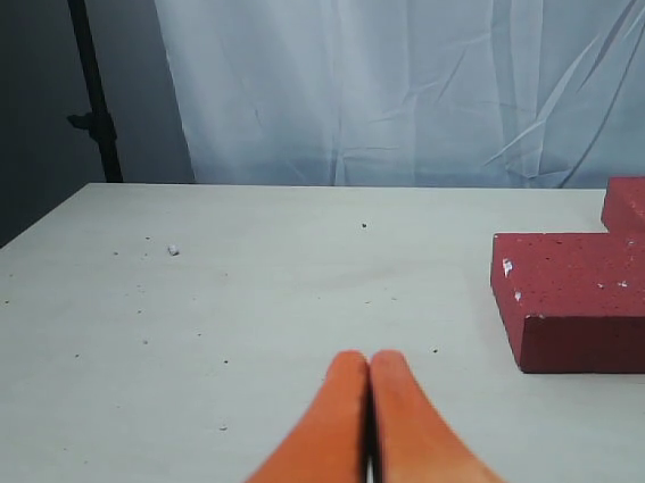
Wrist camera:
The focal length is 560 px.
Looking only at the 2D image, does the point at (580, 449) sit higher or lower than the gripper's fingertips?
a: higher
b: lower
b
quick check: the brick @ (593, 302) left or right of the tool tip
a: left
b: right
b
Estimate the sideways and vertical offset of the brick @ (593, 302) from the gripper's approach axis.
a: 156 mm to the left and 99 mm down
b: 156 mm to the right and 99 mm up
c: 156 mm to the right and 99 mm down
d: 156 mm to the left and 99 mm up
c
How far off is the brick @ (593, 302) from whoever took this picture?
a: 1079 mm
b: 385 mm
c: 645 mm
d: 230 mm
b
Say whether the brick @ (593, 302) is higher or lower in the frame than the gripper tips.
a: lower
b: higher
b
